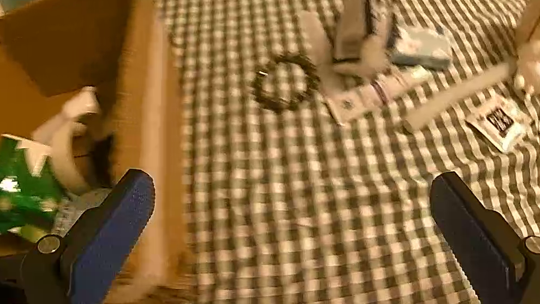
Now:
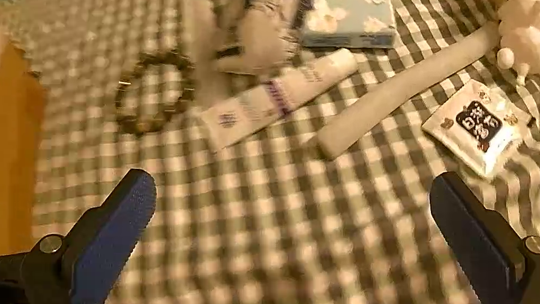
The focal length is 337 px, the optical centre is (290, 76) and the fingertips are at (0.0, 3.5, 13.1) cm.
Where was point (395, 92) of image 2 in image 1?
[449, 97]
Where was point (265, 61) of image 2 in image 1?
[372, 69]
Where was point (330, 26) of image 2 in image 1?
[411, 51]
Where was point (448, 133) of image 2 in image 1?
[481, 124]
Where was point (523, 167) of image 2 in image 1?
[526, 148]
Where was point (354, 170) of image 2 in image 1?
[425, 141]
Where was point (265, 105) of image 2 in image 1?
[372, 97]
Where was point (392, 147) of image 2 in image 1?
[447, 129]
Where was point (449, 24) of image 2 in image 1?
[484, 56]
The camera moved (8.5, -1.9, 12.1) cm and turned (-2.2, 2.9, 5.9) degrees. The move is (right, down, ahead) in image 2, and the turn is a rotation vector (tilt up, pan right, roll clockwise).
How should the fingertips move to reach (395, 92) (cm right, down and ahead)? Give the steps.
Same point in image 1: (449, 97)
Lens distortion: too large to triangulate
Estimated depth ≈ 22.6 cm
Right of the camera ≈ 7.4 cm
Down from the camera ≈ 1.1 cm
Offset = (right, down, depth) - fingertips = (7.4, 1.1, 22.6) - (0.0, 3.5, 13.1) = (7.4, -2.4, 9.5) cm
Between the fingers? no
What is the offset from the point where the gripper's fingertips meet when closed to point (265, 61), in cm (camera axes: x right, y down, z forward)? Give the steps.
Same point in image 1: (372, 69)
Lens distortion: small
With the camera's turn undone = (372, 69) rotated by (2.2, -2.9, -5.9) degrees = (353, 49)
Disparity in x = 353 - 265 = 88 px
Pixels from centre = 353 - 290 = 63 px
Depth = (focal length * move right - pixels from centre * move ahead) / disparity = (337 * 8.5 - 63 * 12.1) / 88 = (2864.5 - 762.3) / 88 = 2102.2 / 88 = 23.9 cm
Right of the camera = (x - centre x) * depth / focal length = (265 - 290) * 23.9 / 337 = -1.8 cm
Down from the camera = (y - centre y) * depth / focal length = (61 - 76) * 23.9 / 337 = -1.1 cm
Offset = (right, down, depth) - fingertips = (-1.8, -1.1, 23.9) - (0.0, 3.5, 13.1) = (-1.8, -4.6, 10.8) cm
Between the fingers? no
